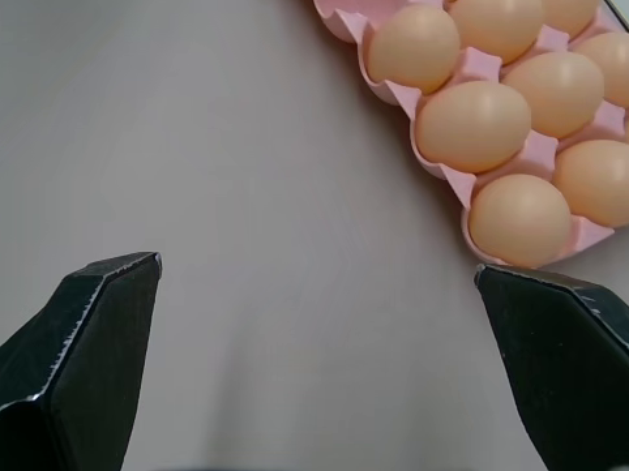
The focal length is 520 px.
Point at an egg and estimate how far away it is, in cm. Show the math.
Position in the image: (518, 219)
Edge pixels: (469, 221), (570, 221)
Apparent size = 570 - 469 = 101 px
Physical size ≈ 3.9 cm
Depth = focal length × physical size / apparent size = 520 × 3.9 / 101 = 20.1 cm
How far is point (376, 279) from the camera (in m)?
0.221
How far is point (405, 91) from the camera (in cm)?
22.5
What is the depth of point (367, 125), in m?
0.257
